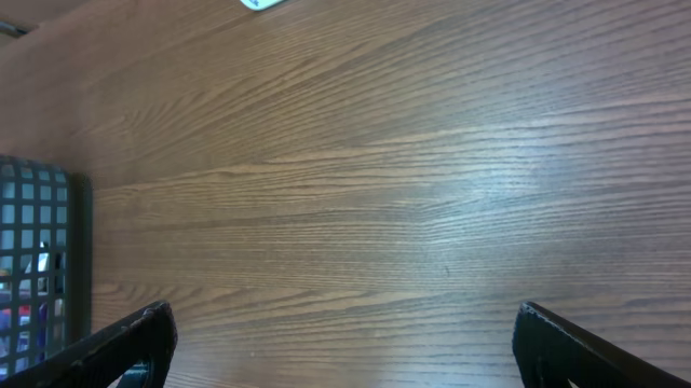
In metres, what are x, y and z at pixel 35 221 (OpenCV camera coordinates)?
(-0.462, 0.044, 0.521)

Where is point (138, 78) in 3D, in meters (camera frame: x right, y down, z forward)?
(-0.342, -0.193, 0.584)

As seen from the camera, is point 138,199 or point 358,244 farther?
point 138,199

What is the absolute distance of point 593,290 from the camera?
0.29 metres

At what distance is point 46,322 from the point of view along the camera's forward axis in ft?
1.72

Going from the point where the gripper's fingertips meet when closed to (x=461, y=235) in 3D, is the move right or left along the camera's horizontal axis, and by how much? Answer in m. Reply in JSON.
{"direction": "right", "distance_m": 0.117}

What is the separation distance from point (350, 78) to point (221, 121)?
0.660 ft

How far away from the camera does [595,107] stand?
30.3cm

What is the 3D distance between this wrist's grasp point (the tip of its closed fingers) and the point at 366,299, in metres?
0.30

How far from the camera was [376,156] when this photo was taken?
0.39 m

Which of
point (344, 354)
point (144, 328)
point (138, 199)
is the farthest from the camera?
point (138, 199)

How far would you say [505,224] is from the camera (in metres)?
0.33

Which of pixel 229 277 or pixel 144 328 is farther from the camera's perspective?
pixel 229 277

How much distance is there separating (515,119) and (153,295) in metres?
0.54

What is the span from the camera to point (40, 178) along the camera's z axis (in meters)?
0.54

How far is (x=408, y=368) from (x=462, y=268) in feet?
0.38

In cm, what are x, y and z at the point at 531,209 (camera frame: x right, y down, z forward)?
(17.4, 1.6, 31.9)

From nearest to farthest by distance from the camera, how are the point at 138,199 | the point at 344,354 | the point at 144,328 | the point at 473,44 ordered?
the point at 144,328, the point at 473,44, the point at 344,354, the point at 138,199

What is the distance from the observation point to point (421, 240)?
36.0 cm

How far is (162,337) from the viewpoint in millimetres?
89

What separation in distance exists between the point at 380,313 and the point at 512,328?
5.01 inches

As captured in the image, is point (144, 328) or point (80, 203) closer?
point (144, 328)

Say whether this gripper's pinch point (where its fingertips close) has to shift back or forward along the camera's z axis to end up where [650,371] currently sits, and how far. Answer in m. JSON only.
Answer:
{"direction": "back", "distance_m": 0.036}

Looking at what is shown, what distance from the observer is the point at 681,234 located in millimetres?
273

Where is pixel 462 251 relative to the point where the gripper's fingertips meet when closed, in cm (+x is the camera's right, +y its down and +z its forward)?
(11.8, 2.3, 24.7)

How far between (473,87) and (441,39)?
0.215ft

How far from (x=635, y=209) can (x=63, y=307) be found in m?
0.75
